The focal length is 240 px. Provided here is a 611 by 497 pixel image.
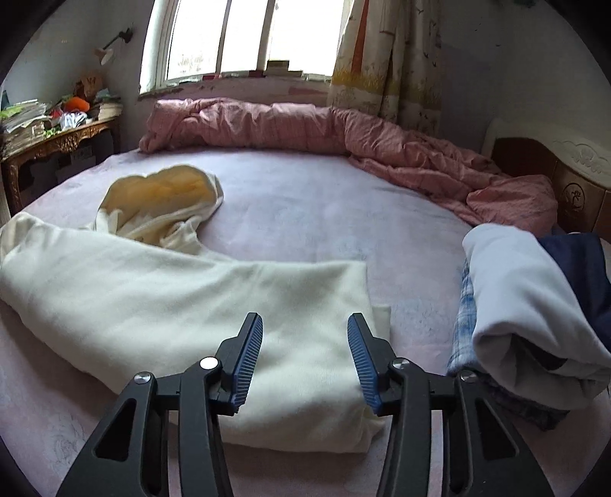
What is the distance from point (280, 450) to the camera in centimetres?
11.1

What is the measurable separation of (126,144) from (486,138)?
231.5 centimetres

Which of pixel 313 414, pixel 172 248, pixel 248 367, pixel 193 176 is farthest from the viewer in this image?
pixel 193 176

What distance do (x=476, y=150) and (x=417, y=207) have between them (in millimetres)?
1073

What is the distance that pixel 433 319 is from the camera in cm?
23.5

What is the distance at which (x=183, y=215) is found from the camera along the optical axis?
0.296 meters

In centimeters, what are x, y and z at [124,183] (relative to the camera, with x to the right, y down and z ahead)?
(-31.8, -13.1, 30.9)

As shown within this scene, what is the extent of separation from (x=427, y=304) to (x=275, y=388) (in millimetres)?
215

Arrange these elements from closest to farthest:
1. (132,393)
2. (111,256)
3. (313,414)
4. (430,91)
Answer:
(132,393), (313,414), (111,256), (430,91)

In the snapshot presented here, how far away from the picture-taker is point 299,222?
15.47 inches

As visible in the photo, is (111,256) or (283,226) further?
(283,226)

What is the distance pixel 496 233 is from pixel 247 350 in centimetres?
28.2

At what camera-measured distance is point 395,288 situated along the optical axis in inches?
10.86

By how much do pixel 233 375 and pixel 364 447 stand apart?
0.393 feet

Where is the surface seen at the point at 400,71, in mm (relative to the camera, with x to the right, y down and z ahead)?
(440, -855, 761)

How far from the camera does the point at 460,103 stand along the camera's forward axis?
904mm

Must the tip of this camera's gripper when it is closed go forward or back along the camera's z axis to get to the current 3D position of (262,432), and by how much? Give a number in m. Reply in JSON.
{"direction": "back", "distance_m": 0.025}

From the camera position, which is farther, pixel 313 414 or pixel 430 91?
pixel 430 91

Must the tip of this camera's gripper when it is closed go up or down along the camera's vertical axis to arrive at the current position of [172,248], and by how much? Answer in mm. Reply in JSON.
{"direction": "up", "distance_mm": 48}

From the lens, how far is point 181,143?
0.833m

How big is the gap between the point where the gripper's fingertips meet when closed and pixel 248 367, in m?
0.050

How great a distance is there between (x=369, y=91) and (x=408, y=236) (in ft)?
2.848

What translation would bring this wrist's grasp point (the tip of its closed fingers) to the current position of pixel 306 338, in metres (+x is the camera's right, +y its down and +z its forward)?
(0.000, 0.022, 0.035)

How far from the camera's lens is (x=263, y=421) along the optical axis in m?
0.105

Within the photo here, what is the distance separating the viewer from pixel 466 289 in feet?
0.811

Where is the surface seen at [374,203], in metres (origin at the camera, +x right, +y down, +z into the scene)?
(0.157, -0.122, 0.505)

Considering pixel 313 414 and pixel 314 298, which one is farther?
pixel 314 298
